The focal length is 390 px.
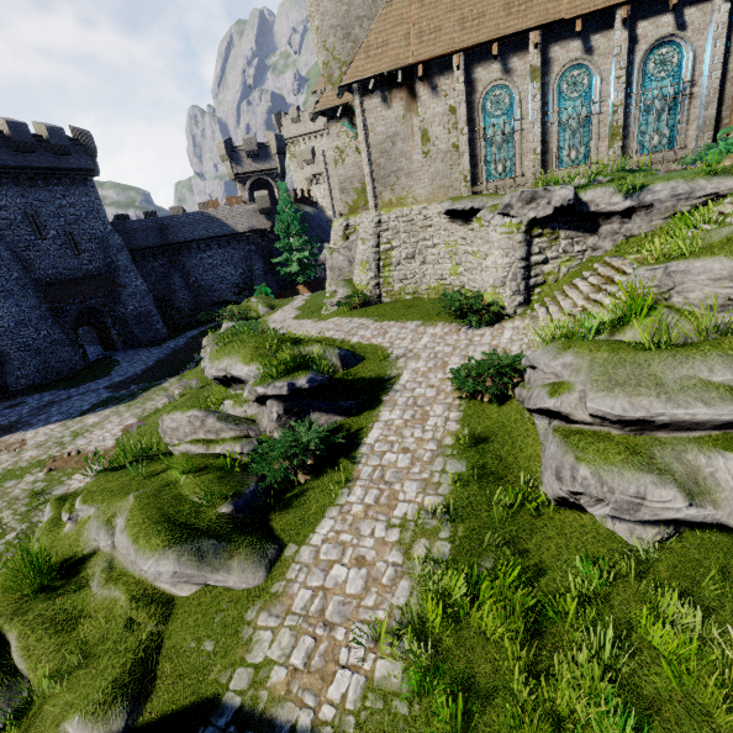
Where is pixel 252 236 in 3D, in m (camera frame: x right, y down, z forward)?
(-11.91, -13.68, 41.72)

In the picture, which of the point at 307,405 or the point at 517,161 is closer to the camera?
the point at 307,405

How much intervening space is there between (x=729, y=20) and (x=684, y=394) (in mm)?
17385

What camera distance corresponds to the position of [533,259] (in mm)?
14032

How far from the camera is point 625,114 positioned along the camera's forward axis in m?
15.5

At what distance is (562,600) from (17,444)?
22.6 metres

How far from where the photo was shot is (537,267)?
1411cm

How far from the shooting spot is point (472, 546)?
20.4 feet

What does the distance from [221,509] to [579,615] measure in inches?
225

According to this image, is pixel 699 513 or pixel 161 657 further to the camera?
pixel 161 657

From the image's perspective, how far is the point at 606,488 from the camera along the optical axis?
210 inches

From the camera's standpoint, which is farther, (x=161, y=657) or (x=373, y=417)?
(x=373, y=417)

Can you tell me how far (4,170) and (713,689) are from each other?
39967mm

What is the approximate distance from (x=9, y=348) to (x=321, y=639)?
33.4 m

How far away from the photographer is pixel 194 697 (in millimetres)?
4975

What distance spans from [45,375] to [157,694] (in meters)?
31.5

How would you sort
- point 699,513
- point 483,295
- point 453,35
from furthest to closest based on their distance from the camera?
point 453,35
point 483,295
point 699,513

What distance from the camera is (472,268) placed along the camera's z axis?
17492 millimetres

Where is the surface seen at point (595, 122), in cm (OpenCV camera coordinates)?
(944, -1004, 1594)

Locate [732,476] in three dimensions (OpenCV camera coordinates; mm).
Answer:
(4732, 1424, 4969)

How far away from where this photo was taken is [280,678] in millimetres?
4978

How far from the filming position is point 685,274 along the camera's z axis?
21.2ft

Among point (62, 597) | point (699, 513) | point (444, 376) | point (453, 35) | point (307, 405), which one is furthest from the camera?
point (453, 35)
